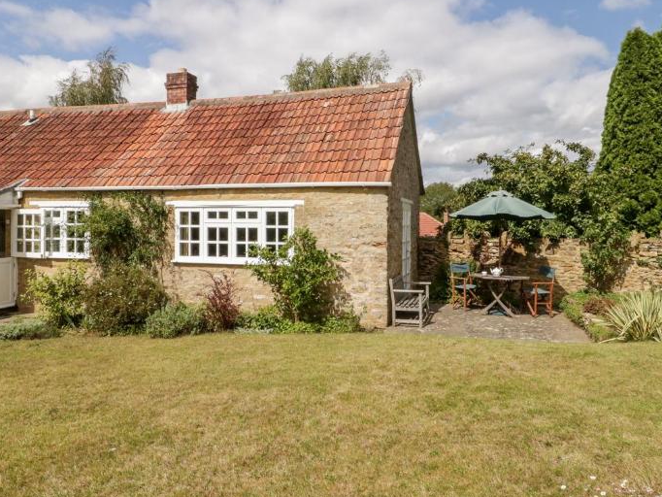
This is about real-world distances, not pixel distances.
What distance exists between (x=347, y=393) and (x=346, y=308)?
515 cm

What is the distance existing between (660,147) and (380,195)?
13.2 meters

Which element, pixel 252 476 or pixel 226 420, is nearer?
pixel 252 476

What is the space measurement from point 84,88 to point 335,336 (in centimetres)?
2723

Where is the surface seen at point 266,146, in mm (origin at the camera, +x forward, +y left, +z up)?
(14040, 1856, 2947)

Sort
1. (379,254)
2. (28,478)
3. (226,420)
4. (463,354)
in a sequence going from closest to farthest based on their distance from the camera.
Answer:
(28,478) < (226,420) < (463,354) < (379,254)

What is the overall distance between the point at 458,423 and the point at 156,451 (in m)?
3.59

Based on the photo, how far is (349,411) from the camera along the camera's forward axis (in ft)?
22.2

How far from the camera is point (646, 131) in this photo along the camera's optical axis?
62.0ft

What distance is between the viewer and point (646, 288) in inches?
600

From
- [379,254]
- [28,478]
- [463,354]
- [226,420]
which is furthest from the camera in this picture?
[379,254]

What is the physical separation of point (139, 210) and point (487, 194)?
1202cm

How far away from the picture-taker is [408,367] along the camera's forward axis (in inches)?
344

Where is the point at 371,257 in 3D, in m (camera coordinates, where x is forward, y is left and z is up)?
(12.24, -0.98, -0.20)

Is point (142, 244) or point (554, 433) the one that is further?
point (142, 244)

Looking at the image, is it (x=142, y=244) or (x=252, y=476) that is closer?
(x=252, y=476)

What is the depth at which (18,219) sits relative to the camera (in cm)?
1476

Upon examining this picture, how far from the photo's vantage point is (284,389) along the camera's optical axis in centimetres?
763

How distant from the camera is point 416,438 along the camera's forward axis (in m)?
5.94

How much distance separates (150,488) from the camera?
4.88 metres

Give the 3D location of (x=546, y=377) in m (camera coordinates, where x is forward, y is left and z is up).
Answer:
(8.08, -3.40, -2.02)

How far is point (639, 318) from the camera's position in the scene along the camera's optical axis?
34.4 feet

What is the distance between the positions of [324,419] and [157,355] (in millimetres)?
4757
